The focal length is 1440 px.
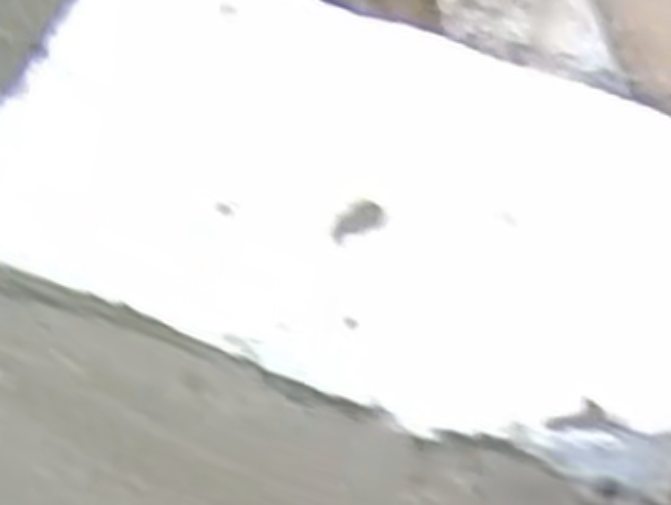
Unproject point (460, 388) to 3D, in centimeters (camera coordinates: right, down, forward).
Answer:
(5.3, 5.7, 60.9)

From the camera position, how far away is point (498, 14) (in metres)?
0.737

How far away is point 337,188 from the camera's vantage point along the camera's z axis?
25.86 inches

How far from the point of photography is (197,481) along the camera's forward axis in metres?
0.596

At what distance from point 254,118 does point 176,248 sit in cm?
7.8

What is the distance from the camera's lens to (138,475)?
23.51 inches

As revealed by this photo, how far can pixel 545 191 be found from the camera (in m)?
0.650

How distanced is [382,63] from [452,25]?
7.5cm

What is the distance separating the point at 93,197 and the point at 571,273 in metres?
0.220

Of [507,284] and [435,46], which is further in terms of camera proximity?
[435,46]

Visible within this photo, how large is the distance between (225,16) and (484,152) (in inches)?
6.10

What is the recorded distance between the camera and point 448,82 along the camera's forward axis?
2.225 feet

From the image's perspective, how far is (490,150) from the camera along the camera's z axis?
66.1cm

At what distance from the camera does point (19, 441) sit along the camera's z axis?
0.616m

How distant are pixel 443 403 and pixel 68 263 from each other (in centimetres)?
18.0

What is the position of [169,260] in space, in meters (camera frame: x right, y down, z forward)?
(-0.074, 0.003, 0.644)

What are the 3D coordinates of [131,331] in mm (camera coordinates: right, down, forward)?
(-90, 35, 640)

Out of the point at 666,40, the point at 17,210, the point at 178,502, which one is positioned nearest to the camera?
the point at 178,502

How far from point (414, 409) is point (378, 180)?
110 millimetres

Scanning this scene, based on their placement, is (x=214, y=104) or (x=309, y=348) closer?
(x=309, y=348)

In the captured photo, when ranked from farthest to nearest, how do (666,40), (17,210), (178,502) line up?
(666,40), (17,210), (178,502)

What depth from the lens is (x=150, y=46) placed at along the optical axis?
0.711 meters
